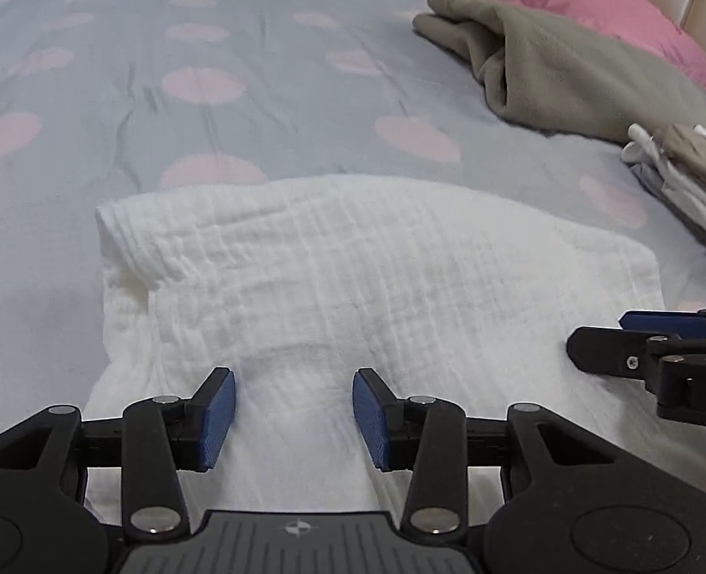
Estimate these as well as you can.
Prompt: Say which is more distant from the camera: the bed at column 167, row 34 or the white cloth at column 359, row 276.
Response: the bed

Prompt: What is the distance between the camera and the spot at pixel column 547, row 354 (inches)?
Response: about 7.0 inches

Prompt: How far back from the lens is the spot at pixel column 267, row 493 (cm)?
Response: about 13.2 centimetres

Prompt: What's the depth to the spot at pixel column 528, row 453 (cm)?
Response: about 7.9 centimetres

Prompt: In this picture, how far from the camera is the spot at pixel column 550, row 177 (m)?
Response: about 0.368 metres

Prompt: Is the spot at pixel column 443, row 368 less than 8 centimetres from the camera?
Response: no

